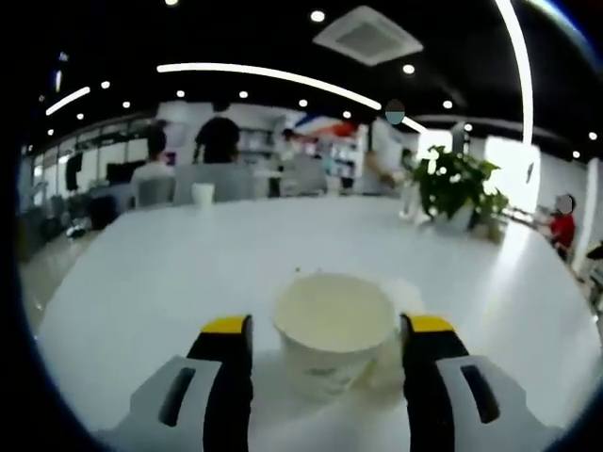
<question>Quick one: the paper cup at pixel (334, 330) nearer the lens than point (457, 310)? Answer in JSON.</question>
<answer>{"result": true}</answer>
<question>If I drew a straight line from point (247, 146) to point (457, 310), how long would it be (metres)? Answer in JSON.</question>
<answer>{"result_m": 4.99}</answer>
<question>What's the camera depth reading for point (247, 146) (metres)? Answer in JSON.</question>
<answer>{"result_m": 4.28}</answer>
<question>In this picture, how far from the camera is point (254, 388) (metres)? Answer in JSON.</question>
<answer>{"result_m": 0.12}</answer>
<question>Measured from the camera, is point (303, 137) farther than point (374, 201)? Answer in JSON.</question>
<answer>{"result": true}</answer>
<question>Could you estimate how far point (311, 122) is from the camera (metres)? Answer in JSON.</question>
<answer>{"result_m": 5.07}</answer>
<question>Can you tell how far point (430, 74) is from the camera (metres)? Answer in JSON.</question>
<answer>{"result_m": 2.31}</answer>
